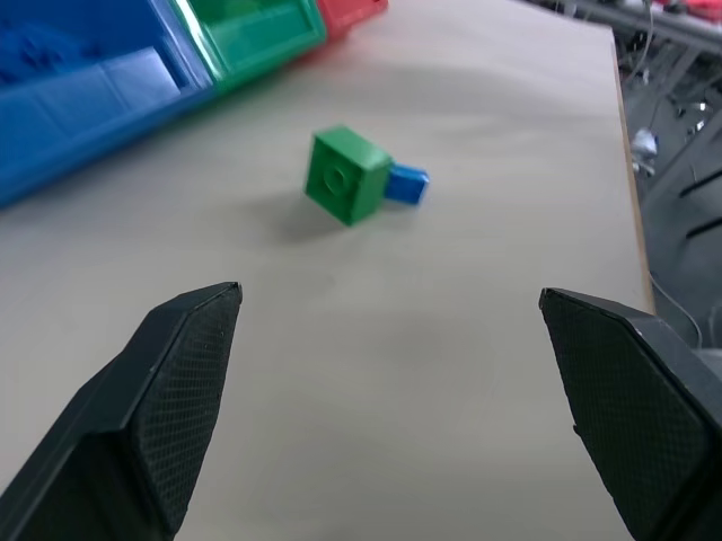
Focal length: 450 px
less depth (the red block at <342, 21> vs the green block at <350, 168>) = green block
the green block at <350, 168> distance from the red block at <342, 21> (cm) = 16
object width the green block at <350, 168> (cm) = 4
